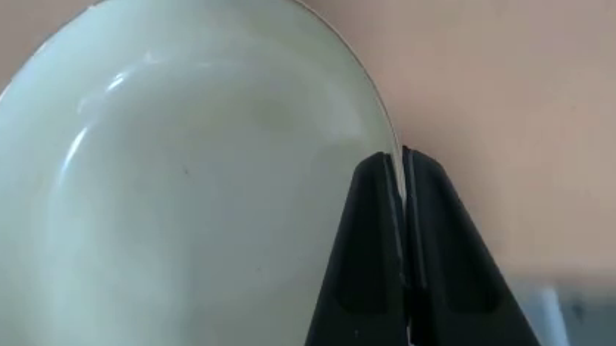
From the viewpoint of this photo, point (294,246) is 6.5 inches away.
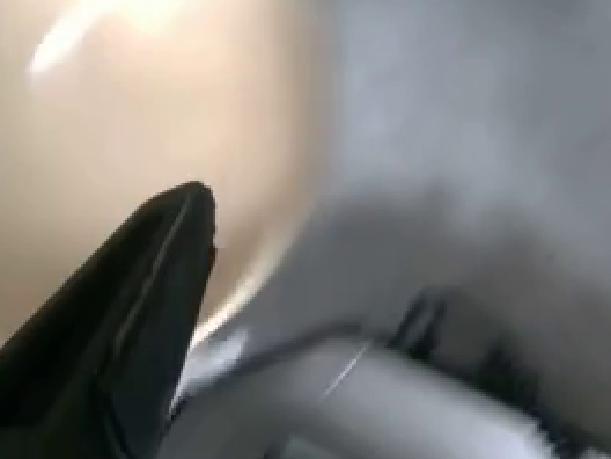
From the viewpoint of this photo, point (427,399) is 20.3 inches away.
